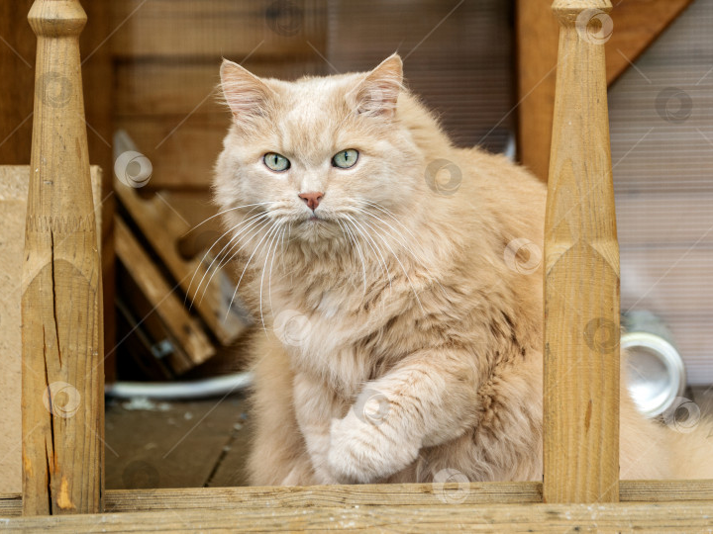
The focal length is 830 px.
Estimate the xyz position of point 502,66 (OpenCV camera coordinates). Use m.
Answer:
(0.53, -0.73, 3.01)

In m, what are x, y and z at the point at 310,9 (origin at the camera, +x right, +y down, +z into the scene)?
(-0.18, -0.99, 3.17)

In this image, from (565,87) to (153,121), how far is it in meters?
2.50

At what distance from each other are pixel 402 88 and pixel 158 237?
1.90m

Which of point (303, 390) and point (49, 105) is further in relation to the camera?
point (303, 390)

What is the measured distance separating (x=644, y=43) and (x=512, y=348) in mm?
1426

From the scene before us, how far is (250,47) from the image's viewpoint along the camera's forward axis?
335 cm

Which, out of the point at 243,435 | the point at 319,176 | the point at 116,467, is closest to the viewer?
the point at 319,176

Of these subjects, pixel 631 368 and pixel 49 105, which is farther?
pixel 631 368

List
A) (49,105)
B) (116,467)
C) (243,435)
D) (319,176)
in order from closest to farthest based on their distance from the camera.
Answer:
(49,105) → (319,176) → (116,467) → (243,435)

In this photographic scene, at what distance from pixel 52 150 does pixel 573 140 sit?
812 millimetres

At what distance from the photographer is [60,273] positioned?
1305mm

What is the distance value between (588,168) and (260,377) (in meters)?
1.14

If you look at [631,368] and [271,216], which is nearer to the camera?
[271,216]

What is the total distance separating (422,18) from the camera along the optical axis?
3.08m

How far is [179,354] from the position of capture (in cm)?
341

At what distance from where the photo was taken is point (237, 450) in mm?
2854

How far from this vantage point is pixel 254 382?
2220mm

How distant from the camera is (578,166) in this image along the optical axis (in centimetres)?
130

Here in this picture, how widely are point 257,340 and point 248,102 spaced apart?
70 cm

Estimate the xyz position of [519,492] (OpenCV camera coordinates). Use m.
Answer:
(0.28, 0.38, 1.41)

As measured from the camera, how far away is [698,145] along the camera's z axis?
2902 millimetres

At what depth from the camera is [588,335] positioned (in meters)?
1.33
